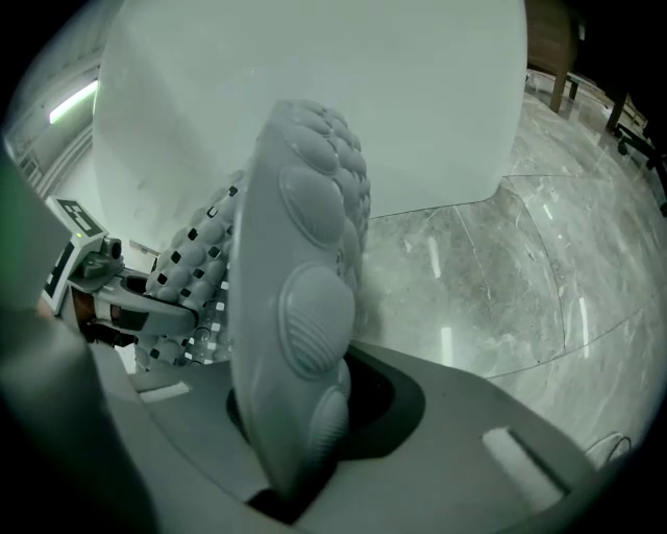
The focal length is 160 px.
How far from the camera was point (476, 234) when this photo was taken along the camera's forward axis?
0.775 ft

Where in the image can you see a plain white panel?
(313,83)
